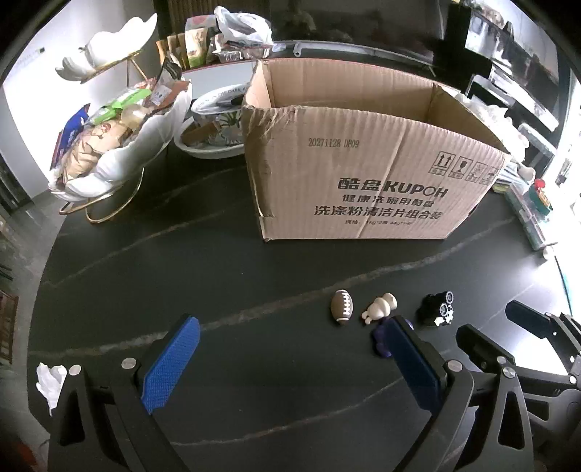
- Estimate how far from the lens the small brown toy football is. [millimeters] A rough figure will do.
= 191
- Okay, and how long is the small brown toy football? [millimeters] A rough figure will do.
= 32
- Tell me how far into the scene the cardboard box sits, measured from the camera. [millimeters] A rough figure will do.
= 134
